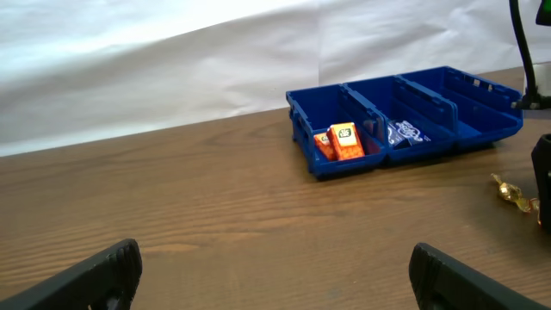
Input: If the blue tray located at <450, 102> were pushed a little toward the right edge of the frame, would it get farther from the centre? Return JSON.
Output: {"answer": "yes"}
Input: Does the blue tray located at <450, 102> lie within pixel columns width / 2 to width? Return JSON.
Output: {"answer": "yes"}
